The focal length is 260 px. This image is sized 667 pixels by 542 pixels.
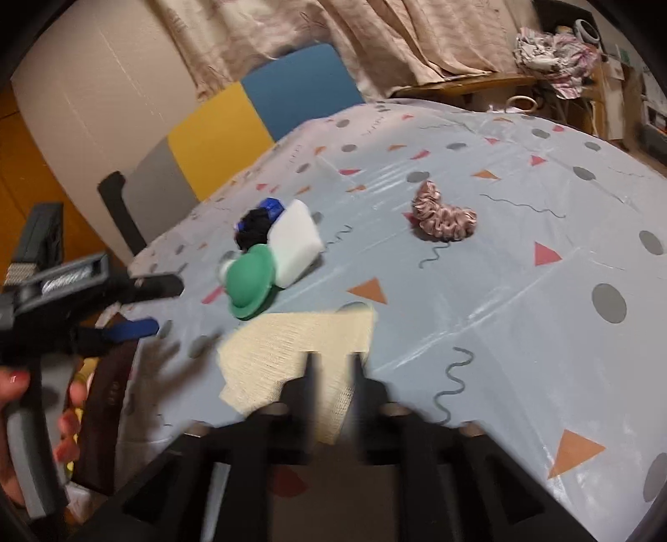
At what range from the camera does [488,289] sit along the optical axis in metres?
0.145

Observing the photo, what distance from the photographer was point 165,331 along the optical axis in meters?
0.292

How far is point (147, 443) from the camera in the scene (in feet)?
0.558

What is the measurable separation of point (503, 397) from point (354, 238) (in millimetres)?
192

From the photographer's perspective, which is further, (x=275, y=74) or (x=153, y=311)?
(x=275, y=74)

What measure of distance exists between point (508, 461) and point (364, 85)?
4.187ft

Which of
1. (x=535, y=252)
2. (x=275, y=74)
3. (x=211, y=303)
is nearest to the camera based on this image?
(x=535, y=252)

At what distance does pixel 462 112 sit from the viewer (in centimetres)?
35.1

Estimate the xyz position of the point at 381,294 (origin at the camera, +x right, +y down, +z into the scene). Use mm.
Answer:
(37, 2, 186)

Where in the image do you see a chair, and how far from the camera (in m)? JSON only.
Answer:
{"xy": [234, 124], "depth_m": 0.770}

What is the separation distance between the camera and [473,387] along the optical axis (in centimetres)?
11.2

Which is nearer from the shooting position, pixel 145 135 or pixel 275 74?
pixel 275 74

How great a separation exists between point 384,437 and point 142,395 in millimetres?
295

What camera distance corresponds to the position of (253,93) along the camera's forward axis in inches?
28.29

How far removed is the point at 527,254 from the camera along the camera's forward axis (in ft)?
0.478

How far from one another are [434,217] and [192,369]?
0.261 metres

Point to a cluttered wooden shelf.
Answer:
[554, 54]

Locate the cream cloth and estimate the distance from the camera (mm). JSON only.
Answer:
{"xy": [291, 346], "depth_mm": 183}

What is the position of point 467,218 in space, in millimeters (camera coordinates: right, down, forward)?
(107, -58, 177)

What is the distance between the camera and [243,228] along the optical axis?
31.0cm
